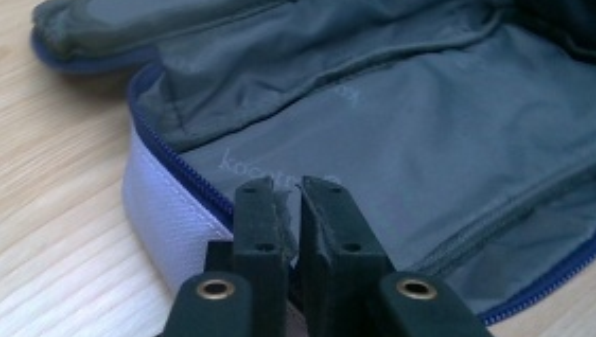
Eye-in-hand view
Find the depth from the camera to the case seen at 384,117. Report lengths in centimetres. approximately 20.6 centimetres
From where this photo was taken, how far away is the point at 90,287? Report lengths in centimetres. approximately 13.8 centimetres
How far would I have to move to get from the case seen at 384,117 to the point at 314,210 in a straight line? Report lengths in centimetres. approximately 12.1 centimetres
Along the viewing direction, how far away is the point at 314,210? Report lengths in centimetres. approximately 9.4 centimetres
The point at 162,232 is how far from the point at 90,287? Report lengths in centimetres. approximately 3.7 centimetres
